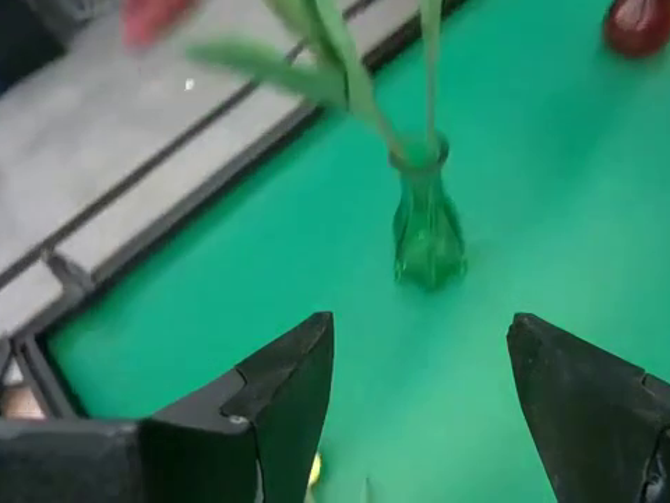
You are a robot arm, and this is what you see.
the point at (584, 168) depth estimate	38 centimetres
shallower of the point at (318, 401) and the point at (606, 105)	the point at (318, 401)
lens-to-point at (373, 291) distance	37 centimetres
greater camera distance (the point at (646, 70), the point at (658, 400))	the point at (646, 70)
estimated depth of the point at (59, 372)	38 centimetres
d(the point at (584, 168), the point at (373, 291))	22 centimetres
